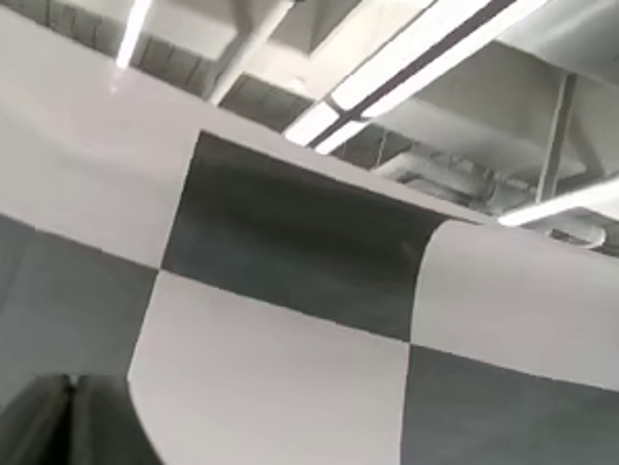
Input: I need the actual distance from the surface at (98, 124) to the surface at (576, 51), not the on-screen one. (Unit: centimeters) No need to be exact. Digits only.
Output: 246
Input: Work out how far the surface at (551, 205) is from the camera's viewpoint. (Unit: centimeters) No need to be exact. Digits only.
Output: 360
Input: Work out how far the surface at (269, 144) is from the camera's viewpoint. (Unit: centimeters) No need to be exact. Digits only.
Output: 48
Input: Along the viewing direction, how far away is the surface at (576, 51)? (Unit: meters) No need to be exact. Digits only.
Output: 2.67
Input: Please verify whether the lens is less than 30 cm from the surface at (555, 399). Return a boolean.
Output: false
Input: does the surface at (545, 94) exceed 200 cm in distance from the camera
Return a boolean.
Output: true
